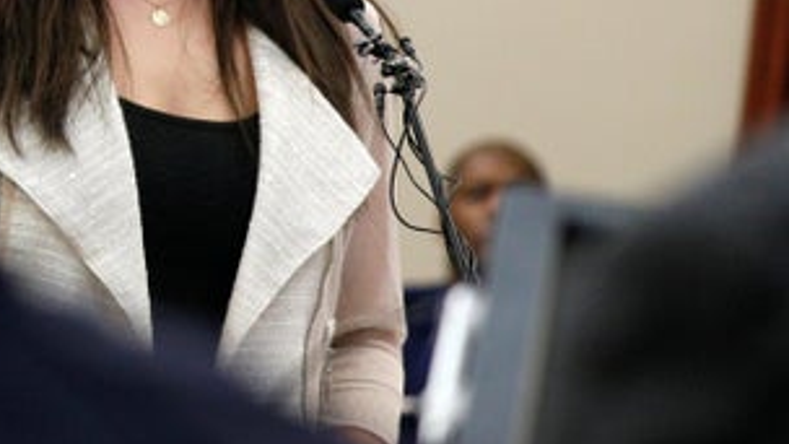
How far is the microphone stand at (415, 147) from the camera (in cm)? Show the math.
Edge pixels: (374, 31), (451, 279)
Actual span ≈ 25.2 cm
Apparent span = √((451 - 374)² + (279 - 31)²) = 260 px
Focal length ≈ 5310 px
Depth = focal length × actual span / apparent span = 5310 × 25.2 / 260 = 514.7 cm
